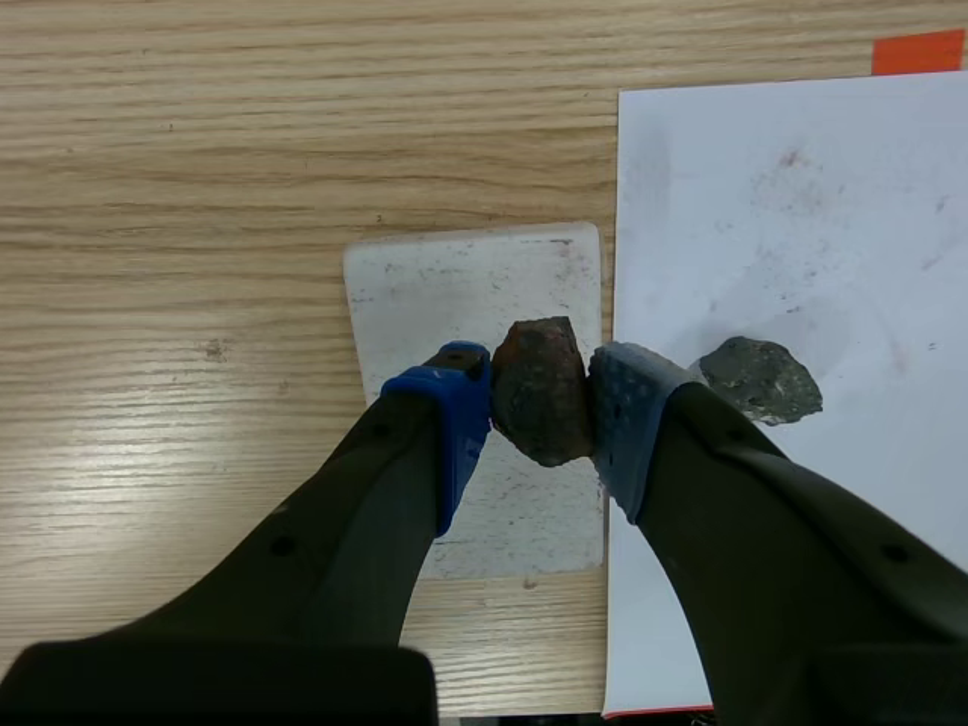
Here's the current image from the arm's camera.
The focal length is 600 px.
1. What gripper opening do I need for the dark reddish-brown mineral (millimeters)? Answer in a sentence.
The width across the dark reddish-brown mineral works out to 22 mm.
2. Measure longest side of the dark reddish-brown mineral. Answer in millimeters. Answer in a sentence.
The estimated length of the dark reddish-brown mineral is 33 mm.
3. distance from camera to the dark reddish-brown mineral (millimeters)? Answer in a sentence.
In this image, the depth of the dark reddish-brown mineral is roughly 130 mm.
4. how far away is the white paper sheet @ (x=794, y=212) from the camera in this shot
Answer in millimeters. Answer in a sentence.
From the lens, the white paper sheet is about 149 mm away.
